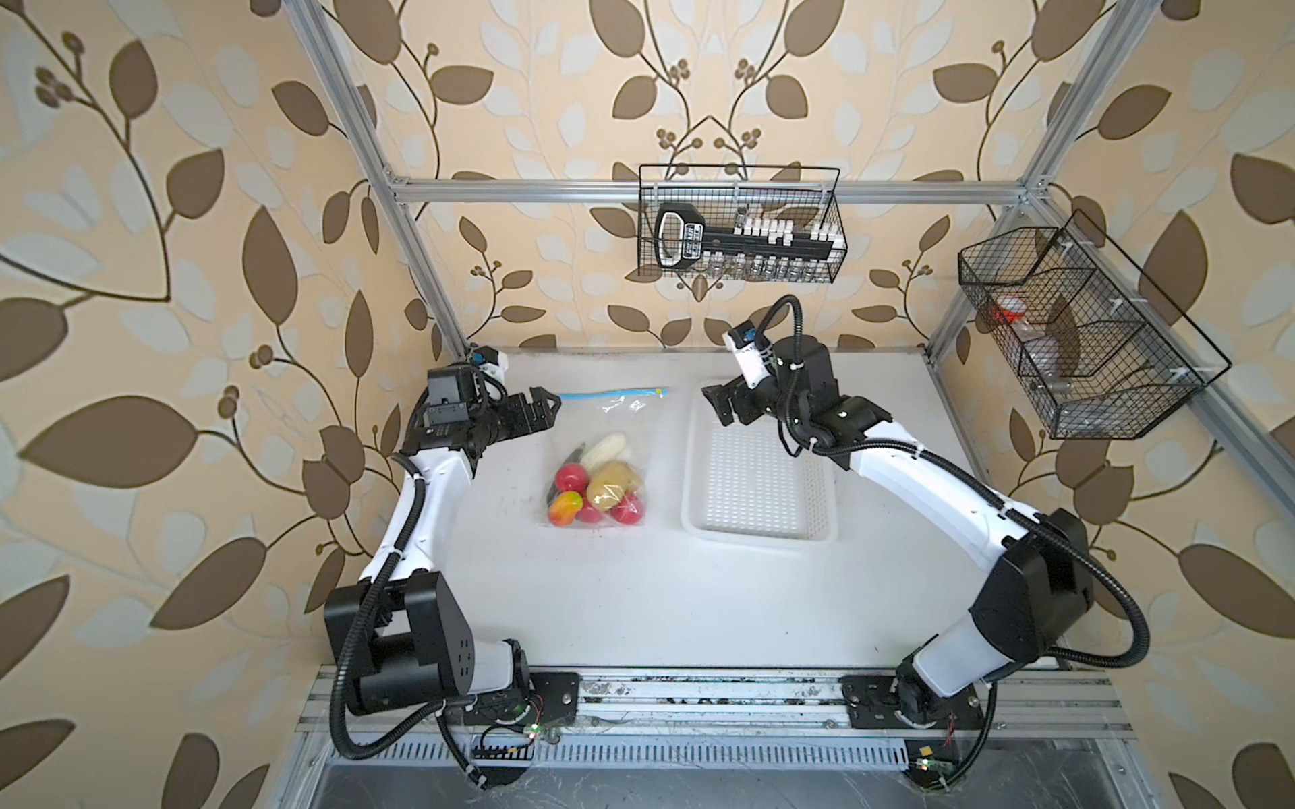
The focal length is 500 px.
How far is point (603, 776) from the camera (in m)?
0.695
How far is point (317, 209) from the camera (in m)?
0.781
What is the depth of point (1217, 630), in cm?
62.1
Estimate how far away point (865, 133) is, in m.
0.866
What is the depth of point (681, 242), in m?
0.856
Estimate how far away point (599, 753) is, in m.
0.715
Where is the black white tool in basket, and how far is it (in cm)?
(682, 238), 84.9 cm
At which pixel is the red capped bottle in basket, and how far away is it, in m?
(1010, 308), 0.821 m
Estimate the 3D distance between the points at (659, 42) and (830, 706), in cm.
105.3
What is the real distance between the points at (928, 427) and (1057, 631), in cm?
70.8
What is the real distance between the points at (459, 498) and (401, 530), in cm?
9.9
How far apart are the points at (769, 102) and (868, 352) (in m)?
0.640
